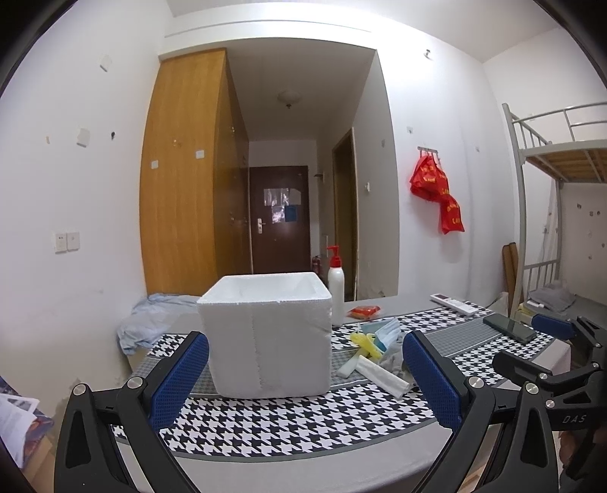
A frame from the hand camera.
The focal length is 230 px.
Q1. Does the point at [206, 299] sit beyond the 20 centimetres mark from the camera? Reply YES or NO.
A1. YES

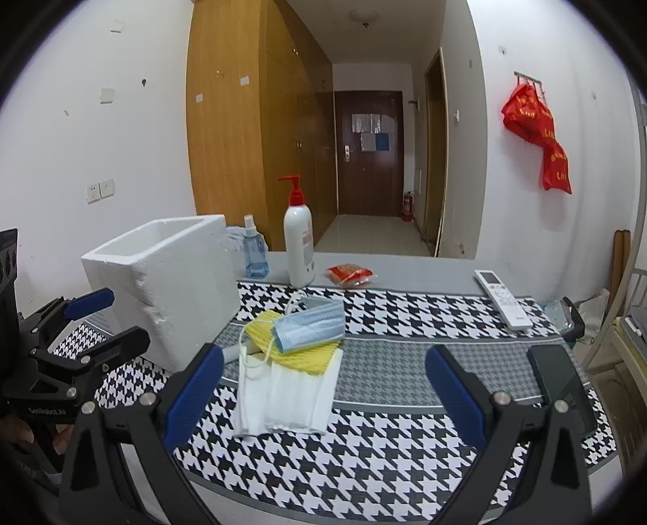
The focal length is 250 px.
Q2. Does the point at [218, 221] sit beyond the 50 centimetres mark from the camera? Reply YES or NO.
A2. NO

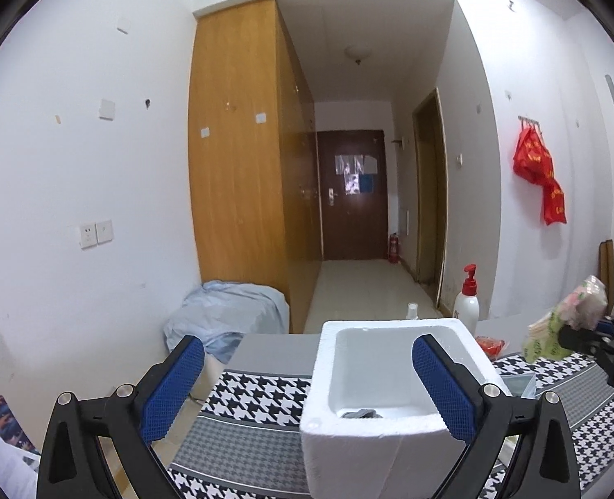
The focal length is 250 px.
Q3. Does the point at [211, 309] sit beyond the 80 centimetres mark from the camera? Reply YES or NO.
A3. YES

